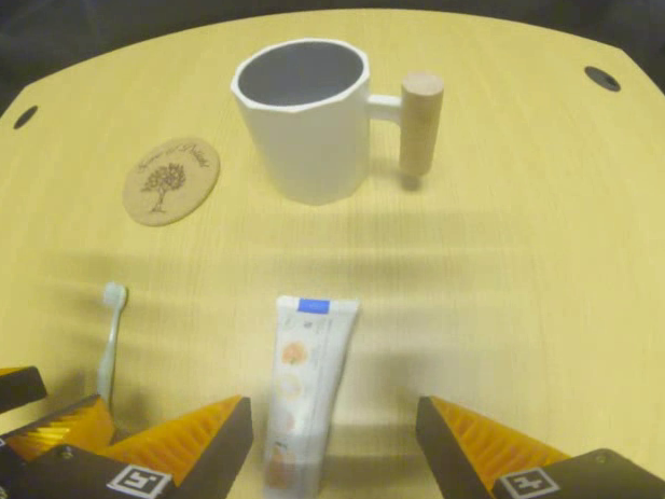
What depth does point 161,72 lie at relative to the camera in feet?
1.15

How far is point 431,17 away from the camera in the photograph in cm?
38.4

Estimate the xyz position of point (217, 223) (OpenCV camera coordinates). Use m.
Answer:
(-0.084, -0.021, 0.243)

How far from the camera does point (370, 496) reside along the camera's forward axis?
15.6cm

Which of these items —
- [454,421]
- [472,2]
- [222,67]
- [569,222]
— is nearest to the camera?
[454,421]

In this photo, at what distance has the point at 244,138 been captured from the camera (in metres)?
0.28

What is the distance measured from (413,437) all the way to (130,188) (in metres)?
0.30

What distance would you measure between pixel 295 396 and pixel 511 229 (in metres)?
0.19

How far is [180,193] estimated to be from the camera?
9.95 inches

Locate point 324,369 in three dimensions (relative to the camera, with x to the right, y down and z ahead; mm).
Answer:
(-5, 79, 191)

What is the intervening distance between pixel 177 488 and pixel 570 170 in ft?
1.14

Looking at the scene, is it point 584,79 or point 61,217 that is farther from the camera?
point 584,79

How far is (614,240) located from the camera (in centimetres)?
21.5

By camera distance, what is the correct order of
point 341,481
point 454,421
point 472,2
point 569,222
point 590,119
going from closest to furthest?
point 454,421
point 341,481
point 569,222
point 590,119
point 472,2

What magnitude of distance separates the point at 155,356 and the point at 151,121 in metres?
0.26

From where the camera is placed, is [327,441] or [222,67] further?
[222,67]

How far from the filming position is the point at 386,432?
0.573 ft

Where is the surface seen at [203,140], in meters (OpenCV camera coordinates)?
(-0.115, -0.109, 0.278)

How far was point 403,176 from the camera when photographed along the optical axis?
0.25 meters

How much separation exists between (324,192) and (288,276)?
0.07 m

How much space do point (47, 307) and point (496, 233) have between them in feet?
1.20

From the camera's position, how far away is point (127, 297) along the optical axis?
220 mm

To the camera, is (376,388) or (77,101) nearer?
(376,388)
